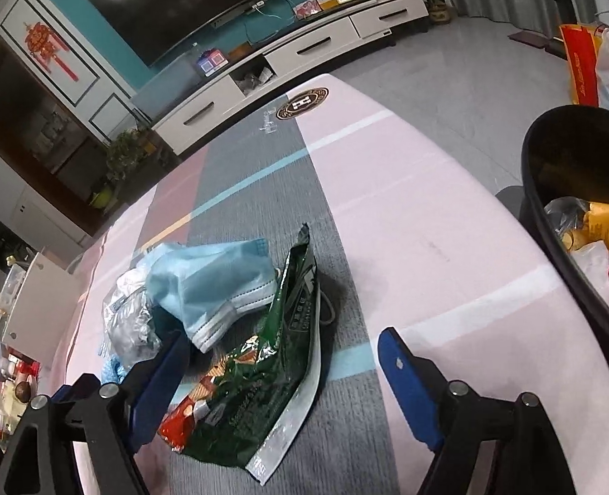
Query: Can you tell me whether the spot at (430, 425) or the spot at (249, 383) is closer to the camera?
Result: spot at (430, 425)
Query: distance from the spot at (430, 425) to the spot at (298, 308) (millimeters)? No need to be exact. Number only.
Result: 79
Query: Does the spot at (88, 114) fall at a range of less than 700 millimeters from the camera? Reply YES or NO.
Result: NO.
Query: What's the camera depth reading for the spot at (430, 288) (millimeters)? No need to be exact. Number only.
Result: 137
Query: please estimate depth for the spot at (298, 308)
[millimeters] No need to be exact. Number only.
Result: 127
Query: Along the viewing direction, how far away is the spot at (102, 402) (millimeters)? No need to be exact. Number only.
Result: 55
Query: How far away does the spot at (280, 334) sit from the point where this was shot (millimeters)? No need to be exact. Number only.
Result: 115
